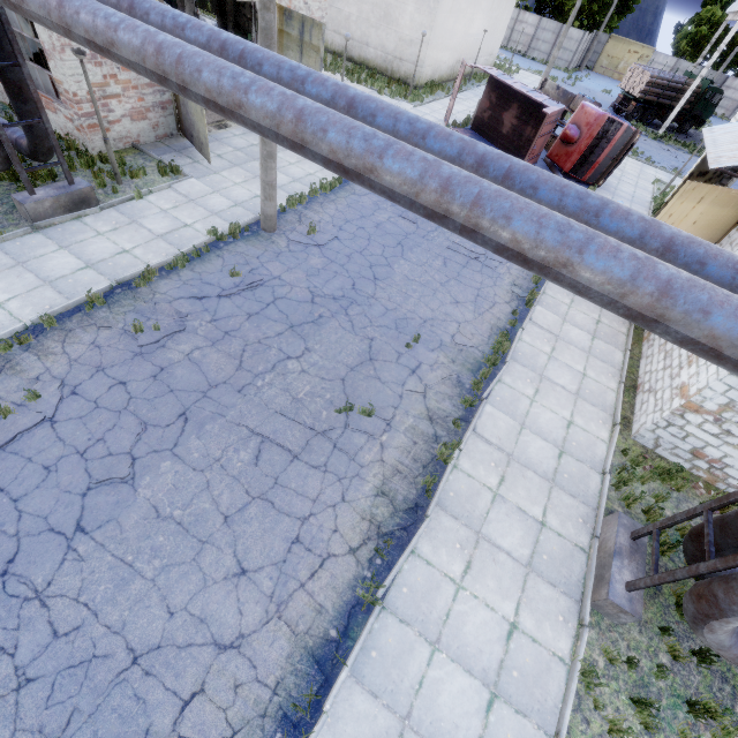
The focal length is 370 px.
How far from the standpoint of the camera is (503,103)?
2017cm

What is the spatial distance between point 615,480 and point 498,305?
585 centimetres

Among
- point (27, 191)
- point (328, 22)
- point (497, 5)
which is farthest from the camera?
point (497, 5)

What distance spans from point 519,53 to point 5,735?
64.9 meters

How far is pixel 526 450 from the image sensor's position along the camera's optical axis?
8391mm

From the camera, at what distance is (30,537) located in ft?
18.2

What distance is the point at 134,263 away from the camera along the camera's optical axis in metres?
9.65

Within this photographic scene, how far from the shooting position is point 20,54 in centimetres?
811

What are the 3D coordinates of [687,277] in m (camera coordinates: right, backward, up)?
(2.81, -3.25, 0.81)

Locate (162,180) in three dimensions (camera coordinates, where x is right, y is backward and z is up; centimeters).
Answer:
(-694, -1238, 632)

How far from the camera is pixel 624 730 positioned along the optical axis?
535 cm

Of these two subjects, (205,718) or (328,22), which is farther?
(328,22)

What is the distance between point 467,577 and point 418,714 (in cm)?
203

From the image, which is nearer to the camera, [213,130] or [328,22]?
[213,130]

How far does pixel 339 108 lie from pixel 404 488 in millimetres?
6255

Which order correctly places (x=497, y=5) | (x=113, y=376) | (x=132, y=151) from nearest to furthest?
(x=113, y=376) → (x=132, y=151) → (x=497, y=5)

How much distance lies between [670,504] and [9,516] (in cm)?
1255

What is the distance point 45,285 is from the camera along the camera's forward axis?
8.62 m

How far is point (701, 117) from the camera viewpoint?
111 ft

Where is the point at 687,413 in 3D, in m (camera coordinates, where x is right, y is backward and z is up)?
(7.05, -8.16, -0.98)

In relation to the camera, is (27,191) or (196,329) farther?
(27,191)

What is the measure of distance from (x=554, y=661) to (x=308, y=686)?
12.8ft

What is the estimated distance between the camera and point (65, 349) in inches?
302
